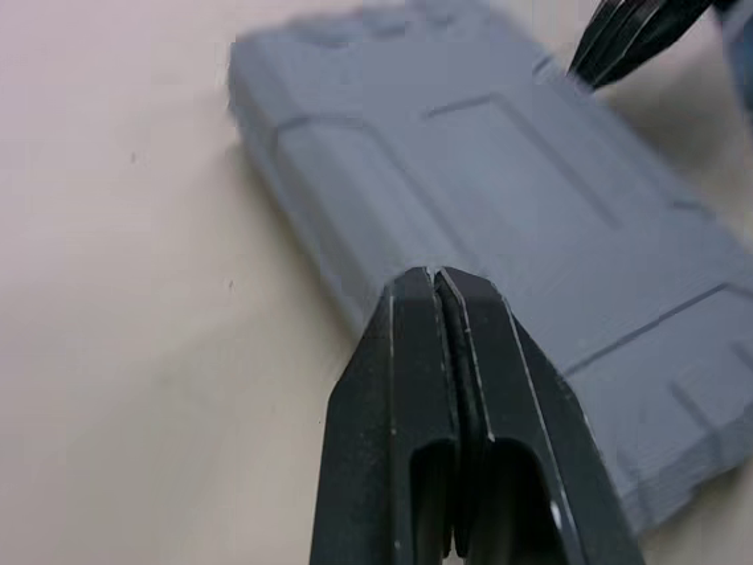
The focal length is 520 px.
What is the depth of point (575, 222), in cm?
16.7
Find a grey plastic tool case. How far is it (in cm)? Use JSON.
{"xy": [414, 135], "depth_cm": 17.4}
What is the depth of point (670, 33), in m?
0.23
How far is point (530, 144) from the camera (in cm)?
18.4
